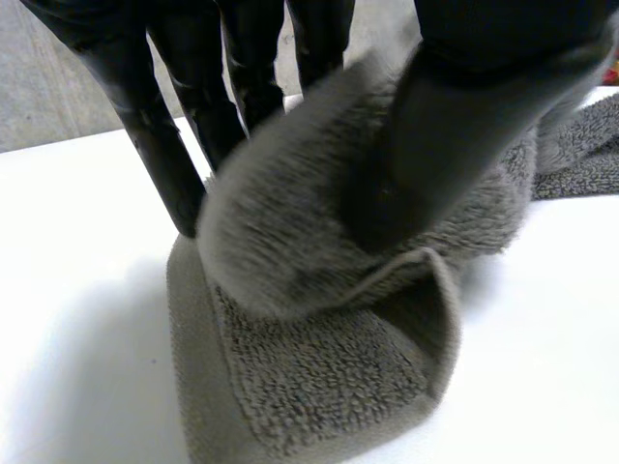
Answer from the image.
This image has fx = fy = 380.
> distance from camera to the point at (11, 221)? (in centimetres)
Estimated at 35.4 cm.
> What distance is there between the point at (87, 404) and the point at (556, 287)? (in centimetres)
Roughly 30.7 cm in a straight line.
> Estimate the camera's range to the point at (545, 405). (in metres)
Approximately 0.201 m.
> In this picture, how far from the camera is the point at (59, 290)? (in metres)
About 0.282 m.
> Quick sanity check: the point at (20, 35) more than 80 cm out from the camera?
No
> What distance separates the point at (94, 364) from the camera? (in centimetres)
Somewhere near 22.9 cm.
